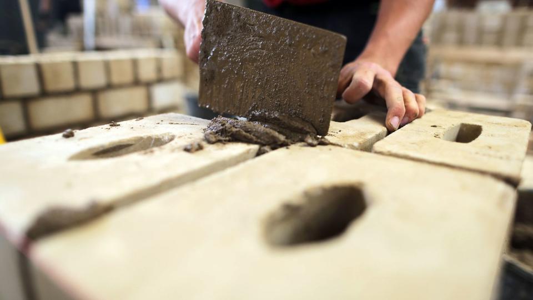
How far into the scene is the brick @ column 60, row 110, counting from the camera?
1.66 m.
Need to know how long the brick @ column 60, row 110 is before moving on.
0.22 m.
